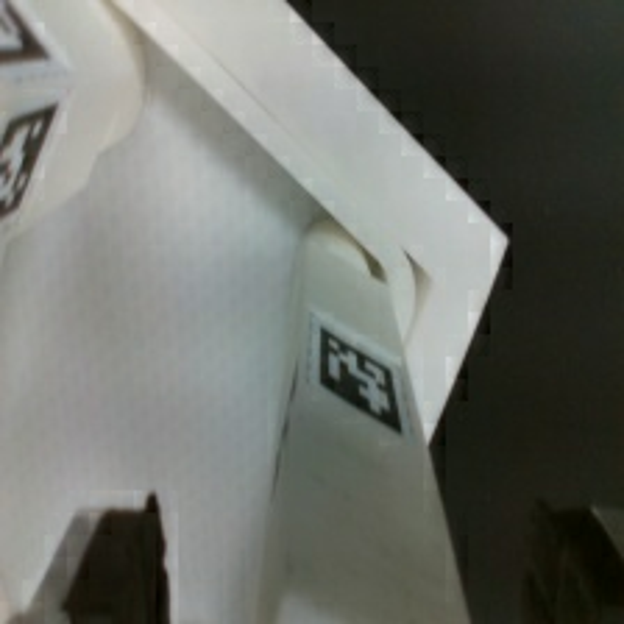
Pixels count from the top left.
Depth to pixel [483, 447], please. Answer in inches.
8.2
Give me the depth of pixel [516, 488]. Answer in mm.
214
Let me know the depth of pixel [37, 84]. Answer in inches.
3.9
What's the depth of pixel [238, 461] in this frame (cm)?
20.5
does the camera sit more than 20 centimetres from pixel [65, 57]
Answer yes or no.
no
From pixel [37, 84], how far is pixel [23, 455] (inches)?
5.6
